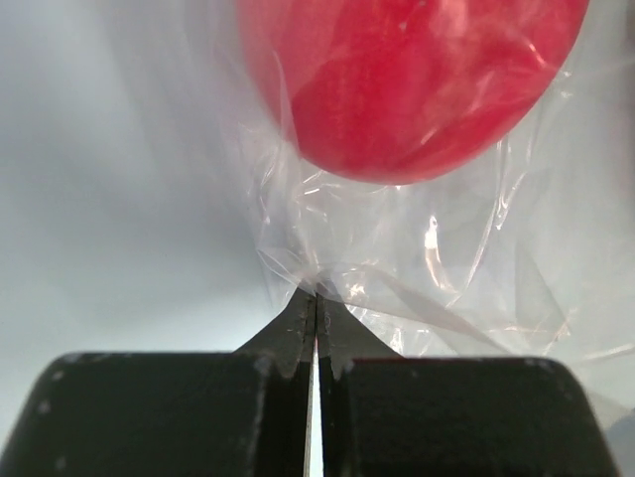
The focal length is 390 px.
Question: Pixel column 164, row 83 is how far from pixel column 348, row 132?
A. 12.8 cm
B. 27.1 cm
C. 2.9 cm
D. 6.1 cm
Answer: D

Question: Pixel column 232, row 393 is how far from pixel column 204, row 234?
A. 7.0 cm
B. 10.4 cm
Answer: B

Question: Pixel column 412, row 293 is how far from pixel column 49, row 69?
A. 4.9 cm
B. 11.5 cm
C. 17.6 cm
D. 7.5 cm
Answer: C

